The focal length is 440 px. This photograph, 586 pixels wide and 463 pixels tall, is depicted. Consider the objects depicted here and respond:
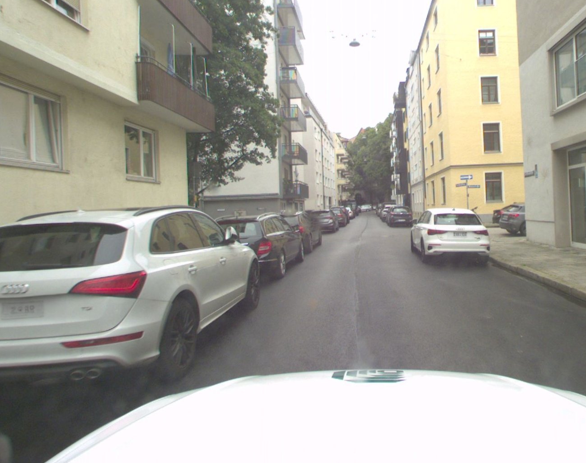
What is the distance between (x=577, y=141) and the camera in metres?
10.1

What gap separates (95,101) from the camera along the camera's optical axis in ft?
35.0

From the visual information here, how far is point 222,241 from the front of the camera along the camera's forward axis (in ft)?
20.7

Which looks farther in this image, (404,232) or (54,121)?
(404,232)

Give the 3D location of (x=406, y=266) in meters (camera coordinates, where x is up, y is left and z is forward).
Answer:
(-0.85, -2.88, 10.63)

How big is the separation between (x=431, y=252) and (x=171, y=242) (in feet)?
25.5

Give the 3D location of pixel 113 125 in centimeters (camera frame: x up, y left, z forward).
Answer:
(257, 421, 1132)

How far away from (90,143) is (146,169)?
3319 millimetres

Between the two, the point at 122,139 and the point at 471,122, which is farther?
the point at 471,122

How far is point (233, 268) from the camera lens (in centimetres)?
606

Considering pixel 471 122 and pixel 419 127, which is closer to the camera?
pixel 471 122

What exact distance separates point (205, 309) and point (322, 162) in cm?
5651

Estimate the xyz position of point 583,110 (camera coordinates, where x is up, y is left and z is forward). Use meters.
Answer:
(3.03, -7.40, 9.96)

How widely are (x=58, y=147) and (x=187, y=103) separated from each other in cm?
469

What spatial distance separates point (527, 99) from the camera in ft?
44.6

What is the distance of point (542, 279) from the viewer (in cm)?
798

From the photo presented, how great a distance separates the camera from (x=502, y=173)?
27.4 meters

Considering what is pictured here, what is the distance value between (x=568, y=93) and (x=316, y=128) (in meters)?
46.3

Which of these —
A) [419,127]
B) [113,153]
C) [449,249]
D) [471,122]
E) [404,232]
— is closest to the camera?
[449,249]

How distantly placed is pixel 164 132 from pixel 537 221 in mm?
12269

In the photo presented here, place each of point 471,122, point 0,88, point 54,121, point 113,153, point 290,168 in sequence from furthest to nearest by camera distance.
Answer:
1. point 290,168
2. point 471,122
3. point 113,153
4. point 54,121
5. point 0,88

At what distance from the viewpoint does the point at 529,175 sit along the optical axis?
1387cm

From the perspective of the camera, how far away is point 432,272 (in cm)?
970
